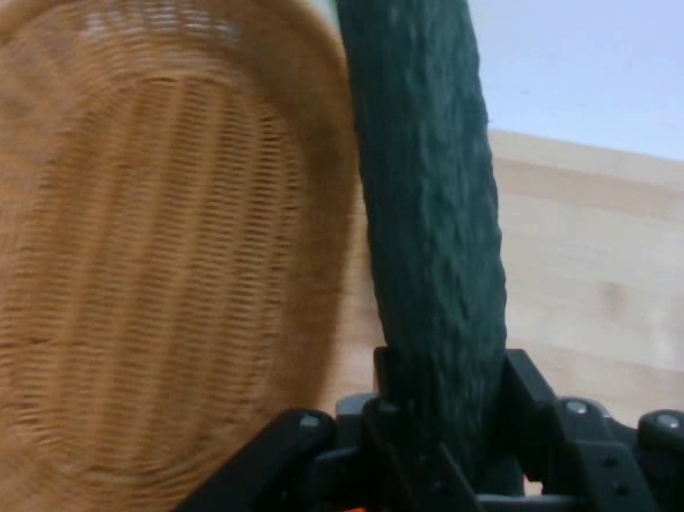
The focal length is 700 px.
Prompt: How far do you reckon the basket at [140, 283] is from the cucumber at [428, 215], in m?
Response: About 0.318 meters, straight-line.

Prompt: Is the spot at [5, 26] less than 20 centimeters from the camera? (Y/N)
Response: N.

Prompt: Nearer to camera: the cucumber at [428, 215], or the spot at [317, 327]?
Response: Should be the cucumber at [428, 215].

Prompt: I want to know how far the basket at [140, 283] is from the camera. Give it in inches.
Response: Around 17.0 inches.

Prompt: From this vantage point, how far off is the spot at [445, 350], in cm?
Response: 15.2 centimeters.

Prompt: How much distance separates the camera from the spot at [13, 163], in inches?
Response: The depth is 17.7 inches.

